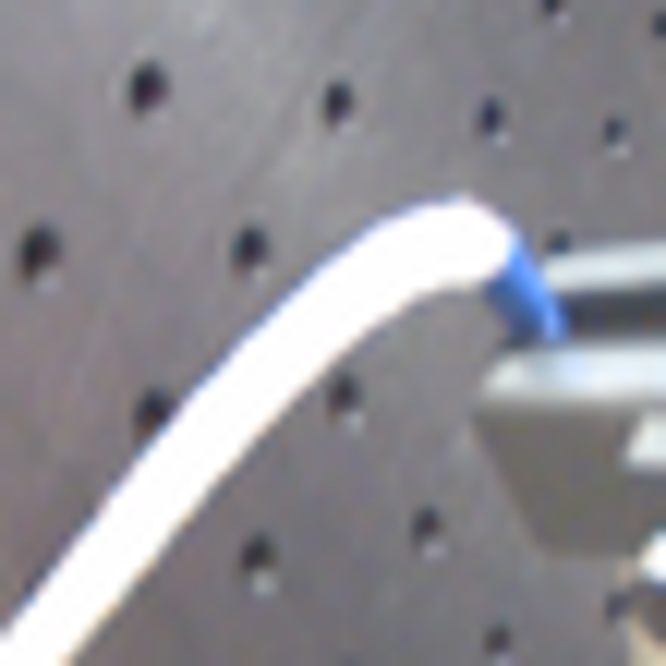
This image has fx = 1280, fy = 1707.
Along the viewing direction, how far away is the spot at (139, 42) in mm? Answer in JSON.
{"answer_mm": 174}
How far back from the lens is the spot at (417, 563) in mm? Answer in JSON.
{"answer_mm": 208}
Please determine whether the spot at (175, 163) is closer to the camera than the spot at (454, 42). Answer in JSON.
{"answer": true}
i need the depth for the spot at (115, 139)
(Unit: mm) Answer in JSON.
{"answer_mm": 172}
Can you tell me whether the spot at (115, 417) or the spot at (345, 478) is closer to the camera? Answer in JSON.
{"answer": "spot at (115, 417)"}
Please give distance of the spot at (345, 478) from the spot at (115, 139). (Unit: mm) Answer in JSON.
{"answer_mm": 55}
